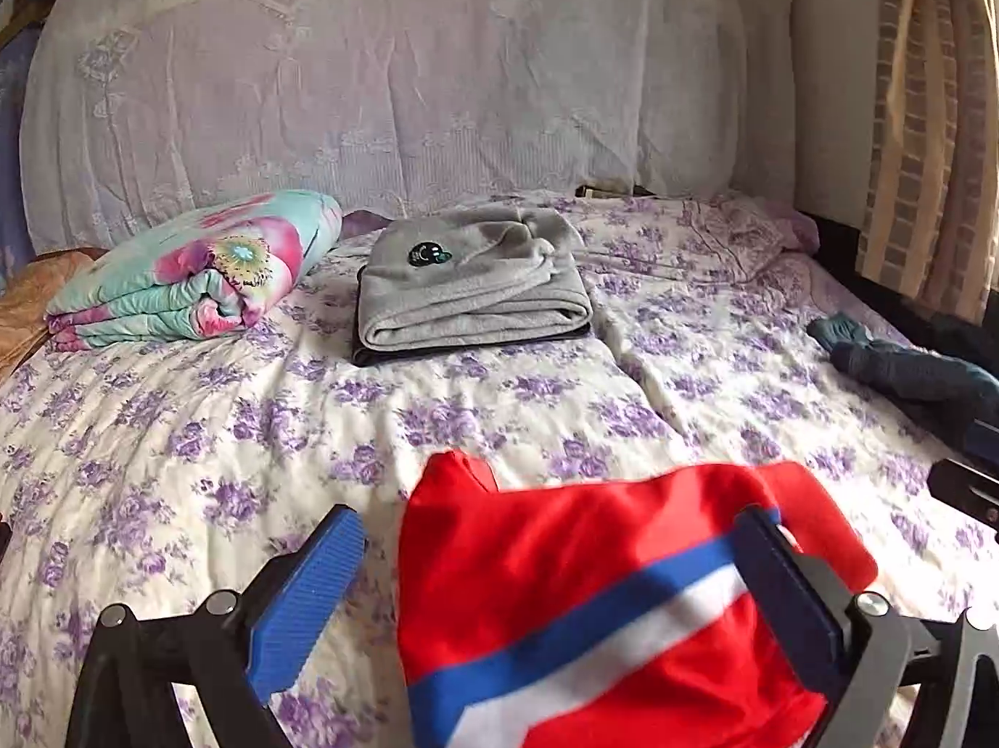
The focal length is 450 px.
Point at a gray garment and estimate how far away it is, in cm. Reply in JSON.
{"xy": [506, 280], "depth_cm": 43.6}
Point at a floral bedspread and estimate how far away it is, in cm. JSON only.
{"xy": [687, 283], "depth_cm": 70.0}
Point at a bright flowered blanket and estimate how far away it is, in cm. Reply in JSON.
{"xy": [204, 274], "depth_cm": 40.6}
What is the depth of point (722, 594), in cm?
17.4
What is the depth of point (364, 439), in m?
0.325
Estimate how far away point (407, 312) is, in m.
0.417
